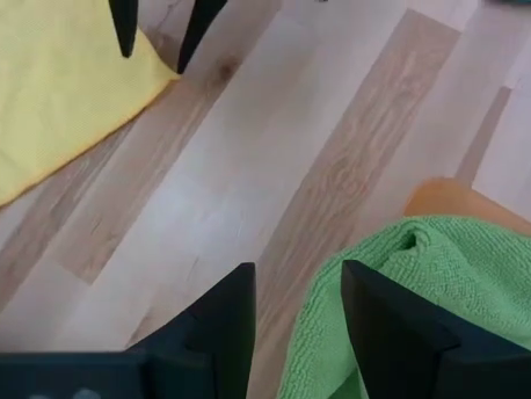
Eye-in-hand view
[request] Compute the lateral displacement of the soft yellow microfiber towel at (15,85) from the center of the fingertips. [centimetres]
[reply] Left: 20.5cm.
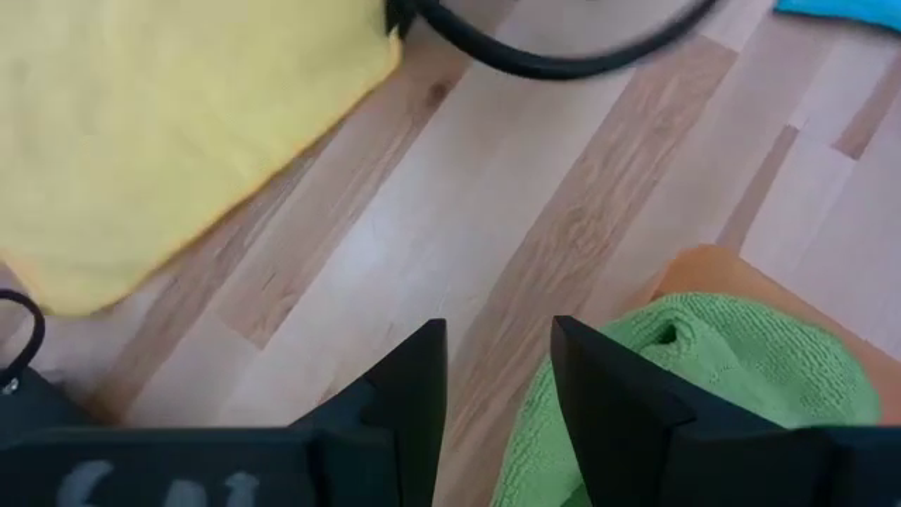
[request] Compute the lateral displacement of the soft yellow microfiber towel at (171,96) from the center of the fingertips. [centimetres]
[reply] Left: 19.3cm.
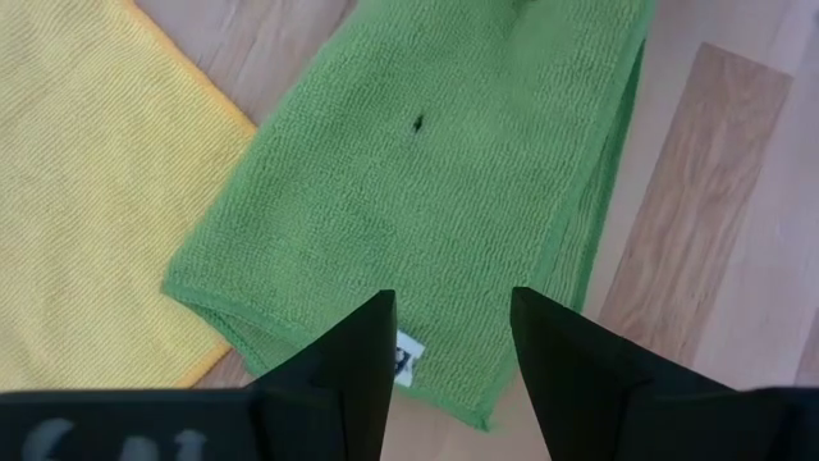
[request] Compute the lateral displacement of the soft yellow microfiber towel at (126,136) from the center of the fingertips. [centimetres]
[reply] Left: 14.3cm.
